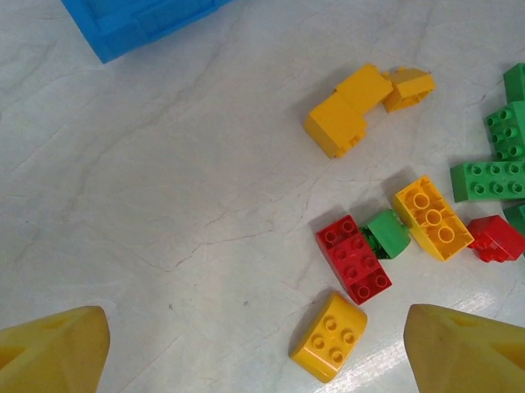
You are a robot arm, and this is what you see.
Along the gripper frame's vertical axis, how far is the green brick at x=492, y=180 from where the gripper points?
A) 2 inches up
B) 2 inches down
B)
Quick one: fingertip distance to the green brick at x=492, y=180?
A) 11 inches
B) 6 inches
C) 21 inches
A)
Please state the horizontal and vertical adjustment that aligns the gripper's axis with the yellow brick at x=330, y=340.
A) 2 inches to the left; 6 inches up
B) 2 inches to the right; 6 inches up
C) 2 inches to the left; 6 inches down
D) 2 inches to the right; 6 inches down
D)
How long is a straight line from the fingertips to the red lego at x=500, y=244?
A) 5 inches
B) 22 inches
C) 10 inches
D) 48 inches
C)
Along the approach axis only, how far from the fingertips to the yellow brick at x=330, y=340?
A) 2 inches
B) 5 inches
B)
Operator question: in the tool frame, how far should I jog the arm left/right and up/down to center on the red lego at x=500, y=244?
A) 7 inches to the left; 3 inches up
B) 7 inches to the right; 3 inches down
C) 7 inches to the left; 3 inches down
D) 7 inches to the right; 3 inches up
B)
